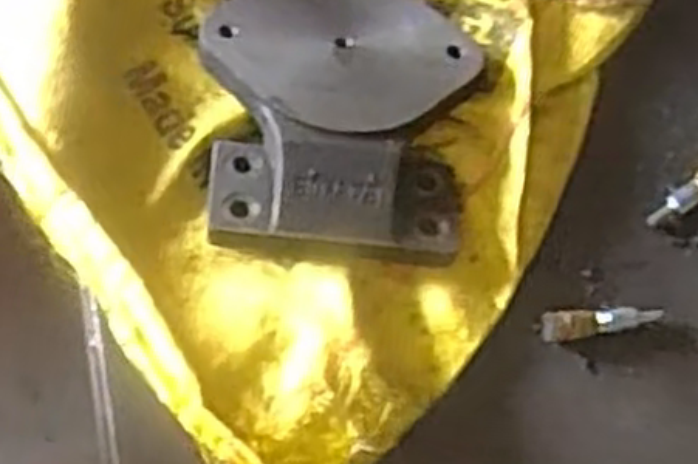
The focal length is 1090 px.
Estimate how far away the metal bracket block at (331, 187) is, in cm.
63.2
